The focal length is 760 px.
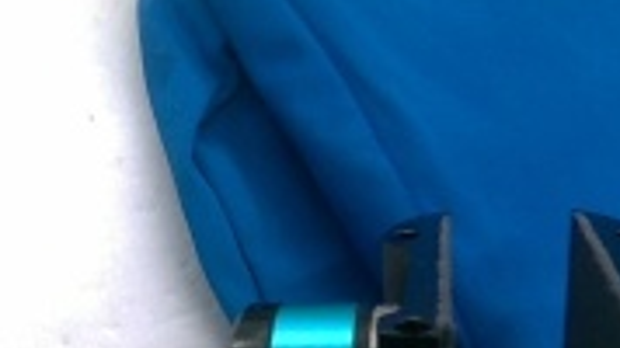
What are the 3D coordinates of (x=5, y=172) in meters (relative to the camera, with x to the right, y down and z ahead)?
(-0.046, 0.000, 0.127)

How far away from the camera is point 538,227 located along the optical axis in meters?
0.116

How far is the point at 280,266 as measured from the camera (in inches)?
4.13

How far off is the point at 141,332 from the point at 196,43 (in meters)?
0.044

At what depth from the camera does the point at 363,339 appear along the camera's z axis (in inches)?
3.01

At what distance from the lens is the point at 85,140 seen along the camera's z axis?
0.432ft

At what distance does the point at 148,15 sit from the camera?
12.8 cm

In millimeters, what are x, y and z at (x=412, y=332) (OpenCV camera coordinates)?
(10, 15, 71)

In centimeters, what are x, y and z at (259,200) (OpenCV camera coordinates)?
(-0.7, 0.4, 11.0)

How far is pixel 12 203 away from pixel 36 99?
0.020m

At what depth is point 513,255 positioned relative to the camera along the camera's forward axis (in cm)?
11.1

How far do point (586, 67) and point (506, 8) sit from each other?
0.063 ft

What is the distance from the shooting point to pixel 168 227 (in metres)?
0.124

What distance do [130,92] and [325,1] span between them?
3.6cm

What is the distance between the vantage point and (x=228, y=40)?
4.78 inches

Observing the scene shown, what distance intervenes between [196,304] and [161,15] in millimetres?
44

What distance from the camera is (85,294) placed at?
118 millimetres
